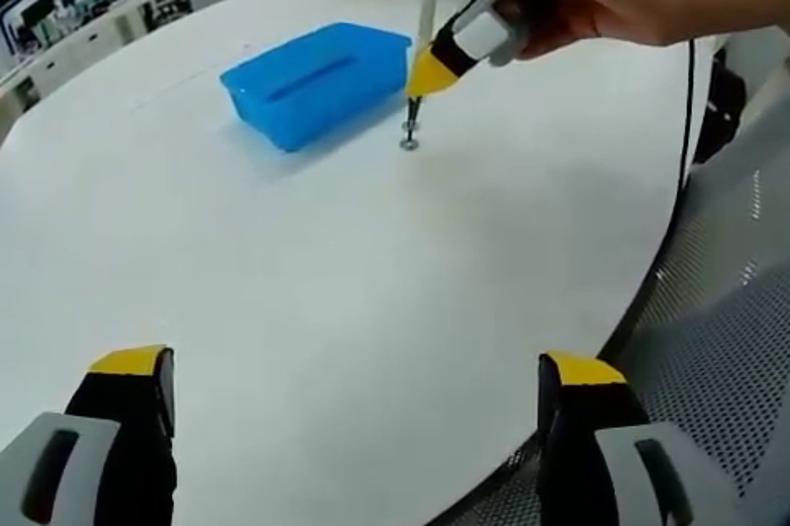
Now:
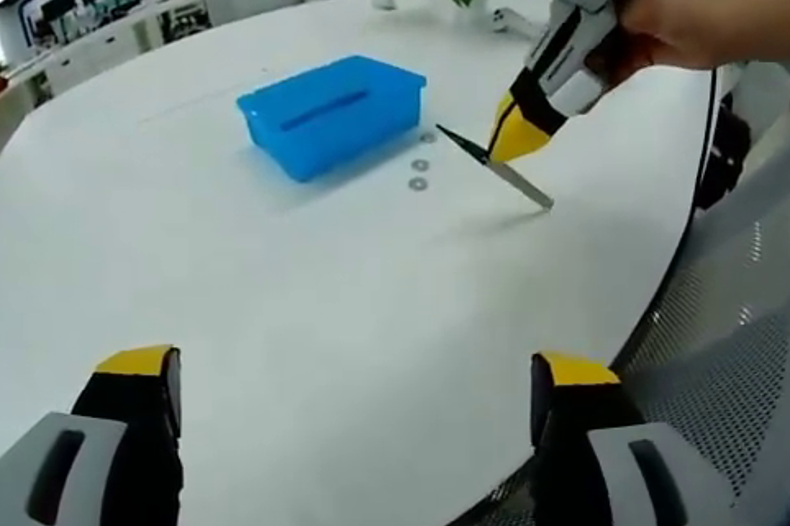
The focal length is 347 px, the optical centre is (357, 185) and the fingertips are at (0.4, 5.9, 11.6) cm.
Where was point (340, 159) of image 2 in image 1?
[328, 126]
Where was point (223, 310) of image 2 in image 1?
[217, 292]
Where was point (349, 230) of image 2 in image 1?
[341, 196]
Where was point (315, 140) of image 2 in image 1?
[302, 108]
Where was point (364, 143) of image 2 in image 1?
[352, 108]
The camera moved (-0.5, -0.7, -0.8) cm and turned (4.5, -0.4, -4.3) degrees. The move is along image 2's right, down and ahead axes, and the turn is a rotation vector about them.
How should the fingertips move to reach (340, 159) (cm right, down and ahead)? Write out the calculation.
Match in image 1: (328, 126)
Lens distortion: small
Without the rotation = (328, 126) rotated by (-4.5, 0.4, 4.3) degrees = (334, 152)
Parallax in y = 152 - 159 = -7 px, too small to triangulate
Estimated depth ≈ 31.9 cm
Right of the camera = (x - centre x) · depth / focal length = (340 - 357) · 31.9 / 347 = -1.6 cm
Down from the camera = (y - centre y) · depth / focal length = (159 - 185) · 31.9 / 347 = -2.4 cm
Offset = (right, down, depth) - fingertips = (-1.6, -2.4, 31.9) - (0.4, 5.9, 11.6) = (-2.0, -8.3, 20.3) cm
Between the fingers? no
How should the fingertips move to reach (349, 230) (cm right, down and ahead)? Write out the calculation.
Match in image 1: (341, 196)
Lens distortion: small
Without the rotation = (341, 196) rotated by (-4.5, 0.4, 4.3) degrees = (342, 222)
Parallax in y = 222 - 230 = -8 px, too small to triangulate
Estimated depth ≈ 26.0 cm
Right of the camera = (x - centre x) · depth / focal length = (349 - 357) · 26.0 / 347 = -0.6 cm
Down from the camera = (y - centre y) · depth / focal length = (230 - 185) · 26.0 / 347 = 3.4 cm
Offset = (right, down, depth) - fingertips = (-0.6, 3.4, 26.0) - (0.4, 5.9, 11.6) = (-1.0, -2.5, 14.4) cm
Between the fingers? no
